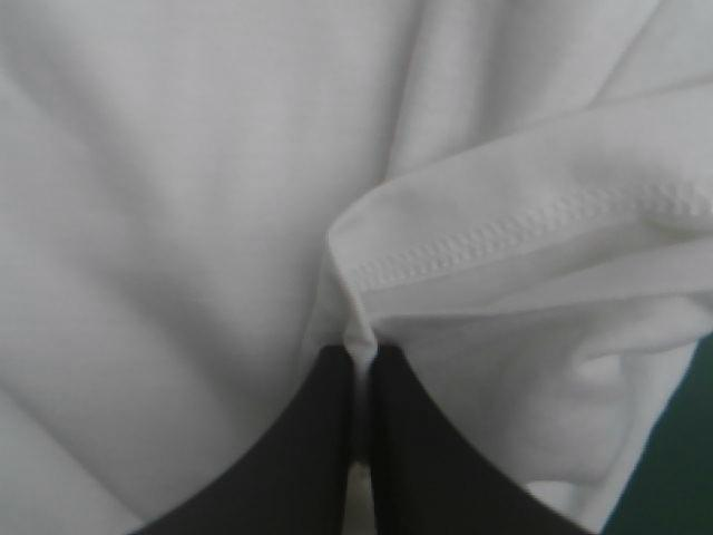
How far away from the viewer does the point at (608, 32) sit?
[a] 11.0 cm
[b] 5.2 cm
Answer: [a] 11.0 cm
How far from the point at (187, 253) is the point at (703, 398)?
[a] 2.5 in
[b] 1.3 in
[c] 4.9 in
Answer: [c] 4.9 in
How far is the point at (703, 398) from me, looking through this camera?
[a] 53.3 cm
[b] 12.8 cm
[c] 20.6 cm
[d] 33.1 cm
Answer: [b] 12.8 cm
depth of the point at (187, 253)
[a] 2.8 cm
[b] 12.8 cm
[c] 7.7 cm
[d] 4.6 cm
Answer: [b] 12.8 cm
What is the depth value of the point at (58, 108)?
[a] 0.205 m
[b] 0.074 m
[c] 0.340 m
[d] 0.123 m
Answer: [d] 0.123 m
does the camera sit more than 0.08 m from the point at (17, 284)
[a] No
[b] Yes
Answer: [b] Yes
